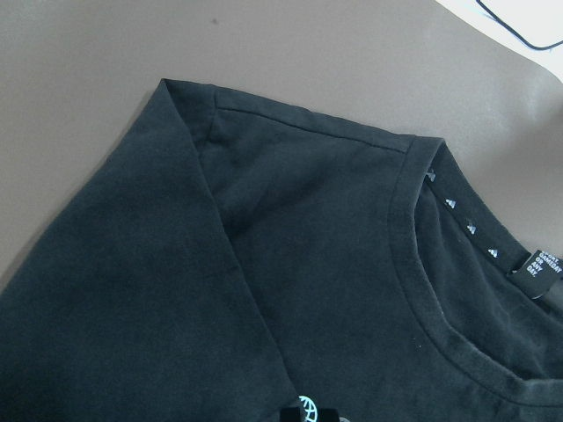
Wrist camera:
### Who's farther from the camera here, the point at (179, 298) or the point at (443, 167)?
The point at (443, 167)

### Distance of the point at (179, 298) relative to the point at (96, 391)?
About 2.1in

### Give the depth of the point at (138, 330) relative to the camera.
About 7.5in

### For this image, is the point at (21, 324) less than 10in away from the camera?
Yes

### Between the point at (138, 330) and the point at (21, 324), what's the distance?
About 2.0in

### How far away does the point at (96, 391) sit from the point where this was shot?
About 7.1in

